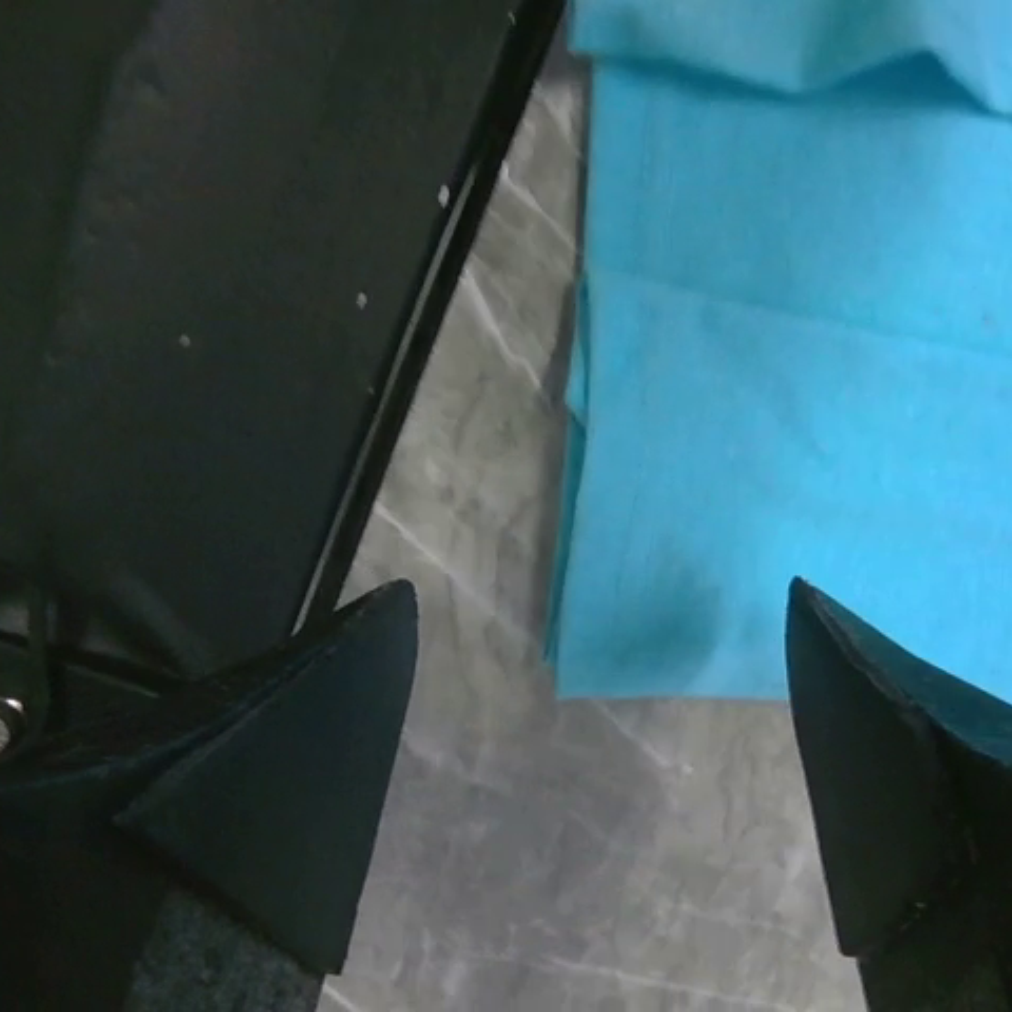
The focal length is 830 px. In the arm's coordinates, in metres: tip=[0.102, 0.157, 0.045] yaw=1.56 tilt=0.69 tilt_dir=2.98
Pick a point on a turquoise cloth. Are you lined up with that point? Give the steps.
Turquoise cloth: pixel (930, 338)
Going straight down, the gripper lands at: (583, 553)
Error right in the picture ≈ 0.078 m
Error up in the picture ≈ 0.047 m
Picture right, in the arm's axes = (cos(yaw), sin(yaw)) = (cos(1.56), sin(1.56)) = (0.011, 1.000)
Picture up, in the arm's axes = (-sin(yaw), cos(yaw)) = (-1.000, 0.011)
Move = error right * picture right + error up * picture up = 0.078 * (0.011, 1.000) + 0.047 * (-1.000, 0.011) = (-0.046, 0.079) m
Target = tip + move = (0.102, 0.157) + (-0.046, 0.079) = (0.056, 0.236) m
Distance to move = sqrt((-0.046)^2 + 0.079^2) = 0.091 m
Lined up (within 0.02 m)? 0.091 >= 0.02, so no
